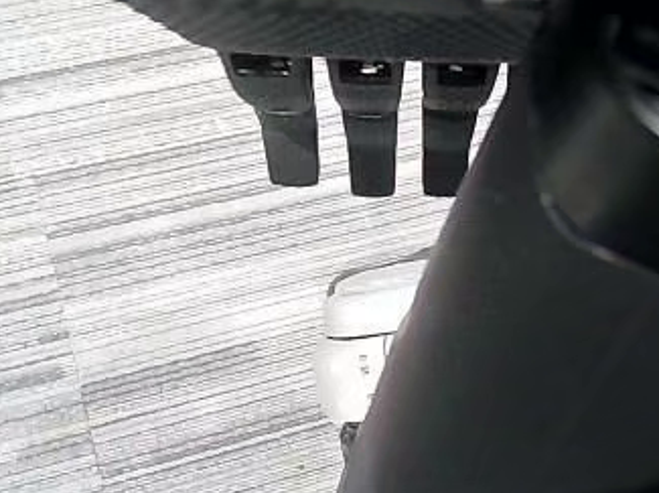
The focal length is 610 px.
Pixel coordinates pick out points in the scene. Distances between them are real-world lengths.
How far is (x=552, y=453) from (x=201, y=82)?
553 millimetres

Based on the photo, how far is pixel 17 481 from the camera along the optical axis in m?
0.57

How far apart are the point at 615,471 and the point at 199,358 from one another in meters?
0.53

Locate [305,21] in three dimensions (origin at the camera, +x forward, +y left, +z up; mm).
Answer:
(68, 2, 24)

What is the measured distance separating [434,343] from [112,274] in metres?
0.54

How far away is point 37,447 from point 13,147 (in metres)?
0.26

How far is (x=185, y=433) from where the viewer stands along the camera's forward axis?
1.867 feet

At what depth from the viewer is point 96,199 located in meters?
0.58

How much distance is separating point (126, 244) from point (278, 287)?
136 millimetres

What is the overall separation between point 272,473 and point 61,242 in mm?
275

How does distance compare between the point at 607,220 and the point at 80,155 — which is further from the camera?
the point at 80,155

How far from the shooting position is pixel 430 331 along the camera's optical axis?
0.254ft

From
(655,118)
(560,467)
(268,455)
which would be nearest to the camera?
(655,118)

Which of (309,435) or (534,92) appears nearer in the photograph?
(534,92)

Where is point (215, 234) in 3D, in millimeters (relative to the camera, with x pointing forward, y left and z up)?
(578, 100, 10)

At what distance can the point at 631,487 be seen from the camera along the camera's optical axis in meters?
0.08

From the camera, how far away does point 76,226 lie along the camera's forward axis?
0.58 m

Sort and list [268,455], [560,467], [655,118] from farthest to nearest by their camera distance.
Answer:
[268,455], [560,467], [655,118]

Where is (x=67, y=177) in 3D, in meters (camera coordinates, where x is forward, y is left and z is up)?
(0.580, 0.223, 0.059)

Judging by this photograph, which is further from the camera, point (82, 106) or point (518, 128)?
point (82, 106)

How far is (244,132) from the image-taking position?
1.903 feet

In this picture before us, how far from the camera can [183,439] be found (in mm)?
569

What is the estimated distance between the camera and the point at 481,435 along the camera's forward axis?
0.08 metres
